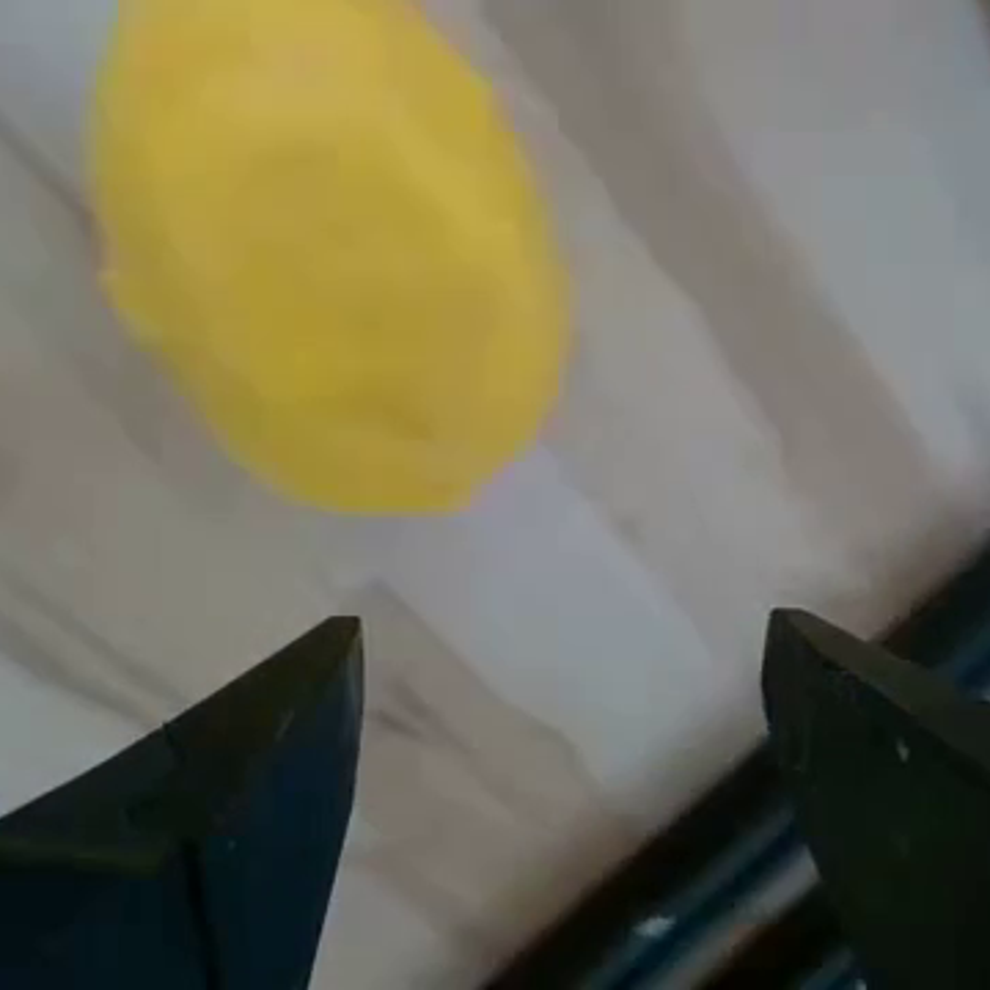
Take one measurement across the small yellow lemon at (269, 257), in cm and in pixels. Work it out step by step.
Real size: about 8.6 cm
Endpoints: (103, 257), (559, 257)
Size in pixels = 559 - 103 = 456 px
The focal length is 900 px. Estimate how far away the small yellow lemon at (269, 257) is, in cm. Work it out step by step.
Depth = focal length * real size / size in pixels = 900 * 8.6 / 456 = 17.0 cm
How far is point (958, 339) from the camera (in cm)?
21.5
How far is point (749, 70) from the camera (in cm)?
18.1
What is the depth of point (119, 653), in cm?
18.4
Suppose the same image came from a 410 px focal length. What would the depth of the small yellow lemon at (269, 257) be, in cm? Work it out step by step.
Depth = focal length * real size / size in pixels = 410 * 8.6 / 456 = 7.7 cm
